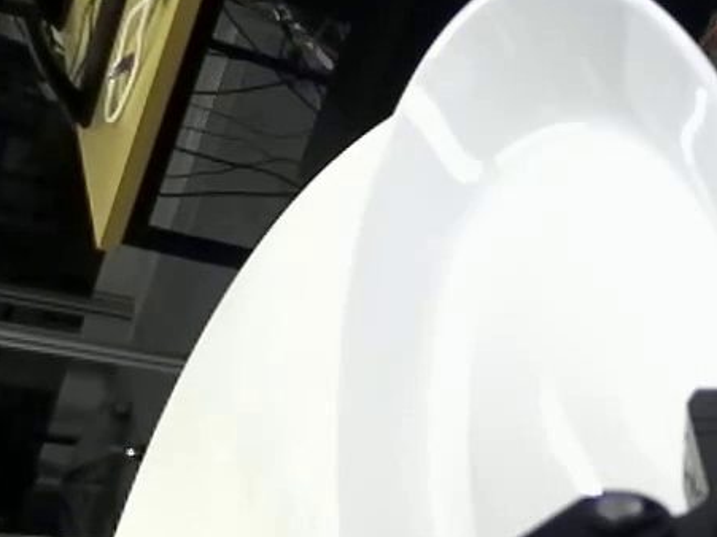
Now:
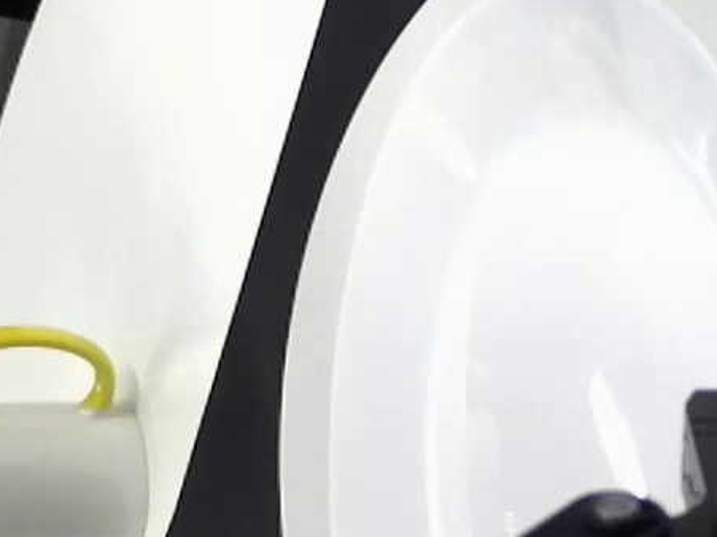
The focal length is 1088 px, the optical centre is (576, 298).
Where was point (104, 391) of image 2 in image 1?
out of view
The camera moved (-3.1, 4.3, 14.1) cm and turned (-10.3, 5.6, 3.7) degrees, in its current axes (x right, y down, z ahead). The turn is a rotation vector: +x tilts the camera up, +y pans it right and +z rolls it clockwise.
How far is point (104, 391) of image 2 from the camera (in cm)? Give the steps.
Match in image 1: out of view, so can't triangulate
Depth by eye ≈ 48.4 cm
